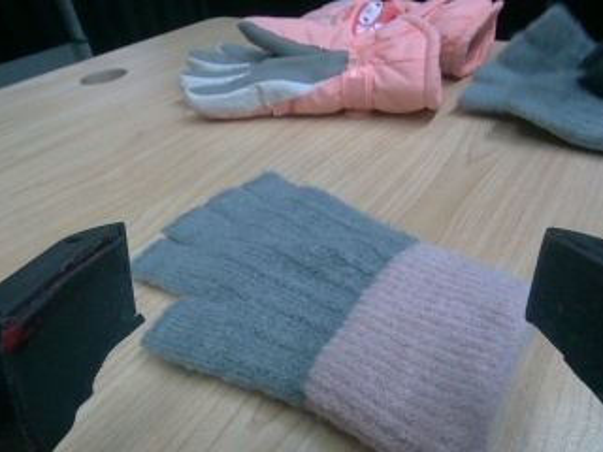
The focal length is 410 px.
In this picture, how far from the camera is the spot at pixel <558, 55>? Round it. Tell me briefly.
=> In camera coordinates, the spot at pixel <558, 55> has a depth of 26 centimetres.
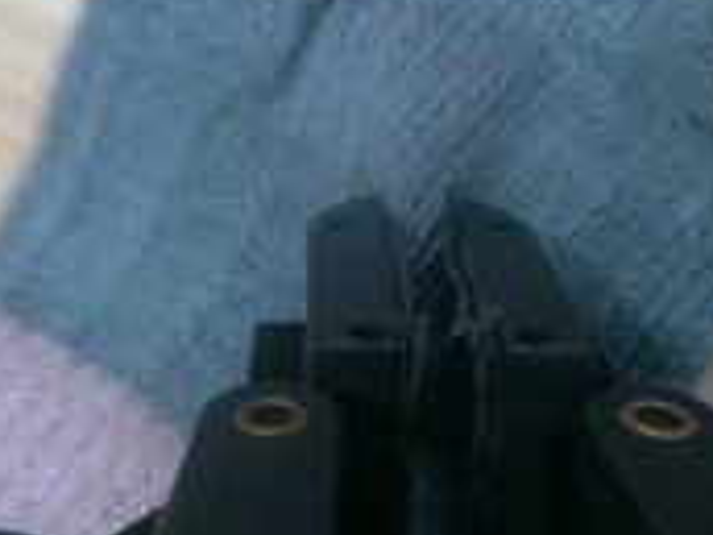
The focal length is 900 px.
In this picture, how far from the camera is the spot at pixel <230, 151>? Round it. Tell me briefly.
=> In camera coordinates, the spot at pixel <230, 151> has a depth of 11 centimetres.
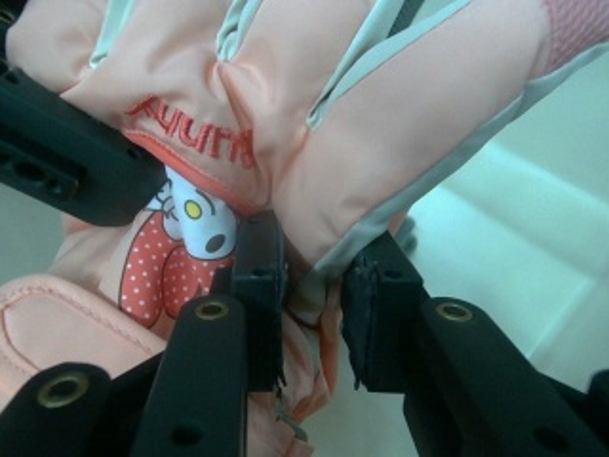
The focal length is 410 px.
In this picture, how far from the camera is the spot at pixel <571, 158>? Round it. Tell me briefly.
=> In camera coordinates, the spot at pixel <571, 158> has a depth of 24 centimetres.
